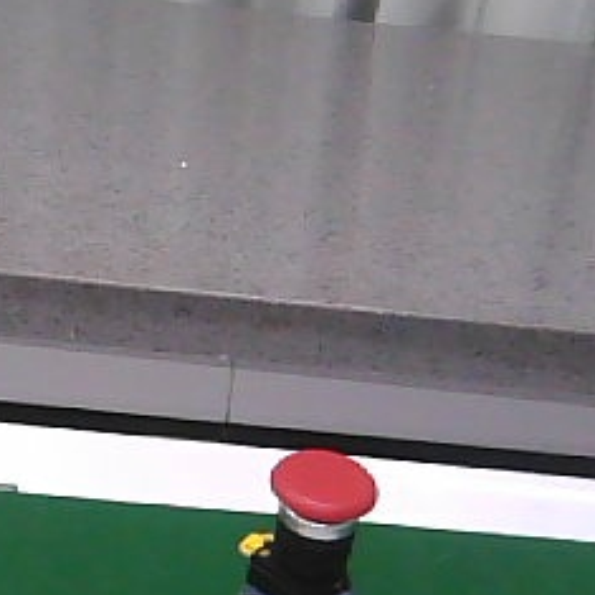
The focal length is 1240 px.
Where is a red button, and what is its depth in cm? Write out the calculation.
Location: (320, 484)
Edges: (272, 487), (375, 487)
Size in the image = 375 - 272 = 103 px
Actual size ≈ 3.6 cm
Depth = focal length · actual size / size in the image = 1240 · 3.6 / 103 = 43.3 cm
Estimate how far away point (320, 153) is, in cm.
86.0
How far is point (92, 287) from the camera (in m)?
0.658
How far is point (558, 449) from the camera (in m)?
0.710
